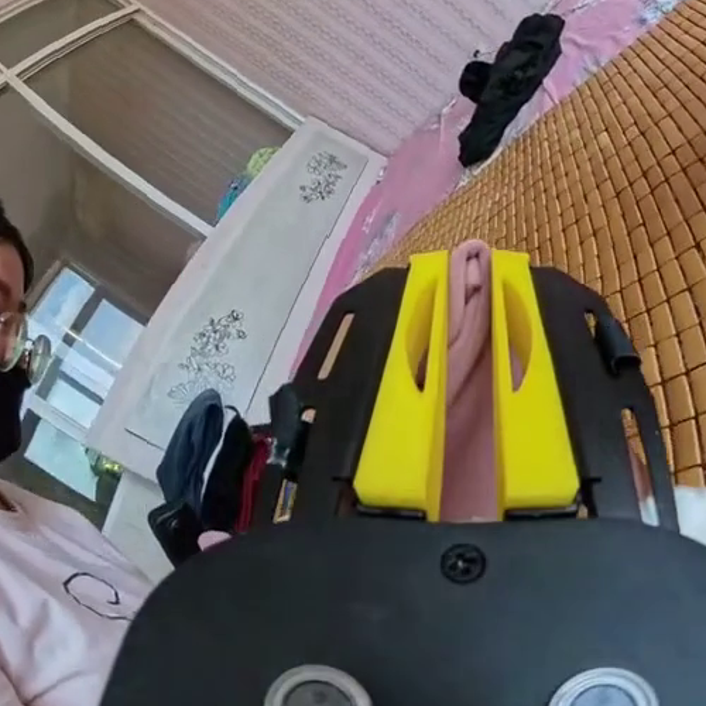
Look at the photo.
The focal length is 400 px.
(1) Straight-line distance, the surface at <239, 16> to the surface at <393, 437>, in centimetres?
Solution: Straight line: 241.3cm.
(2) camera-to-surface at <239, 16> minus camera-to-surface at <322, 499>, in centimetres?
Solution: It's 154.3cm deeper.
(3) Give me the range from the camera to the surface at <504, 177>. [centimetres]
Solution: 74.8cm, roughly.
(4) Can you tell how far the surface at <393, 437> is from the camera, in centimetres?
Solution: Approximately 7.4cm.
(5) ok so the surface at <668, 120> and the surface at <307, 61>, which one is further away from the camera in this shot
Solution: The surface at <307, 61> sits farther back.
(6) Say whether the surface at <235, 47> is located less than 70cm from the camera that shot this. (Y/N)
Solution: N.
